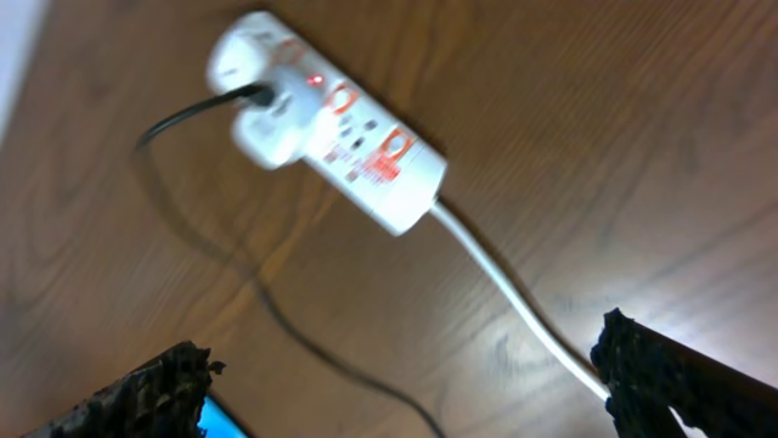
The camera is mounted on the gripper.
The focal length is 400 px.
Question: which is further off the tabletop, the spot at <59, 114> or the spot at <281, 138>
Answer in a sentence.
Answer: Of the spot at <59, 114> and the spot at <281, 138>, the spot at <281, 138> is higher.

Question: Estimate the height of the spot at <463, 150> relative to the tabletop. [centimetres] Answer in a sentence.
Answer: Measured up from the tabletop, the spot at <463, 150> is at 0.0 cm.

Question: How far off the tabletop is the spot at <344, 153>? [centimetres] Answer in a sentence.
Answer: Measured up from the tabletop, the spot at <344, 153> is at 2.8 cm.

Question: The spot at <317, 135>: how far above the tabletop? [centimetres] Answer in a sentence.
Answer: Measured up from the tabletop, the spot at <317, 135> is at 2.9 cm.

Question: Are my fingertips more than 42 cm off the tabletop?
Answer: Nope

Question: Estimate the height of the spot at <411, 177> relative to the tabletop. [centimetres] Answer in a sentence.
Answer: The spot at <411, 177> is 2.8 cm above the tabletop.

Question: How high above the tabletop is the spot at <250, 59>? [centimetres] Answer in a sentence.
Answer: The spot at <250, 59> is 3.3 cm above the tabletop.

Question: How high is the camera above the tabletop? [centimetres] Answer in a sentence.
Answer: The lens's height over the tabletop is 30.5 cm.

